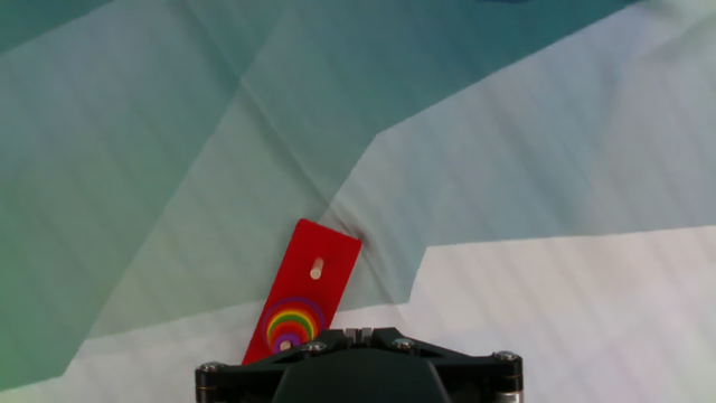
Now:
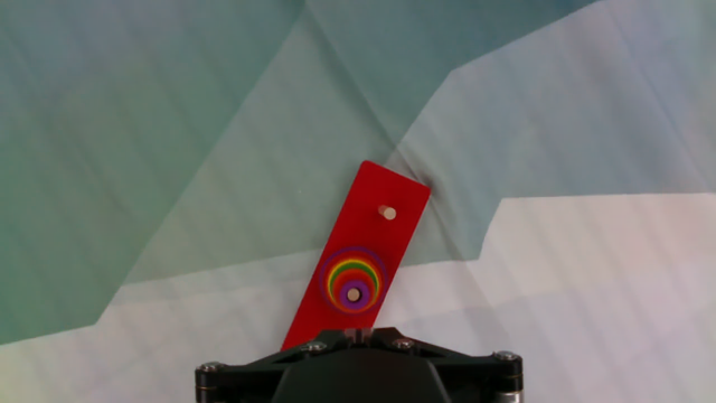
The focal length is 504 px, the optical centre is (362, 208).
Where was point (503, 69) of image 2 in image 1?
[423, 131]
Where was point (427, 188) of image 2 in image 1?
[359, 240]
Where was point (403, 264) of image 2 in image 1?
[340, 310]
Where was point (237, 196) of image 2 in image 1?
[186, 254]
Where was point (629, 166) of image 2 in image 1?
[540, 213]
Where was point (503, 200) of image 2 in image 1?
[429, 248]
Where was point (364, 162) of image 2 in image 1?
[300, 220]
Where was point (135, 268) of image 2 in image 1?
[96, 323]
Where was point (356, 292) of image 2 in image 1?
[287, 346]
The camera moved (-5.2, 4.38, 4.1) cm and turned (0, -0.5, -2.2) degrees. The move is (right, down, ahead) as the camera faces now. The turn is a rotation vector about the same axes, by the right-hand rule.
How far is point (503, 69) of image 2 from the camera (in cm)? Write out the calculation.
In image 1: (423, 131)
Lens distortion: small
With the camera's turn undone = (423, 131) rotated by (0, 0.5, 2.2) degrees = (430, 133)
Disparity in x = 430 - 503 = -73 px
Pixels from centre = 430 - 362 = 68 px
Depth = (focal length * move right - pixels from centre * move ahead) / disparity = (504 * (-5.2) - 68 * 4.1) / (-73) = (-2620.8 - 278.8) / (-73) = -2899.6 / (-73) = 39.7 cm
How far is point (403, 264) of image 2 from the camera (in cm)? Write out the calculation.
In image 1: (340, 310)
Lens distortion: small
With the camera's turn undone = (340, 310) rotated by (0, 0.5, 2.2) degrees = (341, 309)
Disparity in x = 341 - 403 = -62 px
Pixels from centre = 341 - 362 = -21 px
Depth = (focal length * move right - pixels from centre * move ahead) / disparity = (504 * (-5.2) - (-21) * 4.1) / (-62) = (-2620.8 - (-86.1)) / (-62) = -2534.7 / (-62) = 40.9 cm
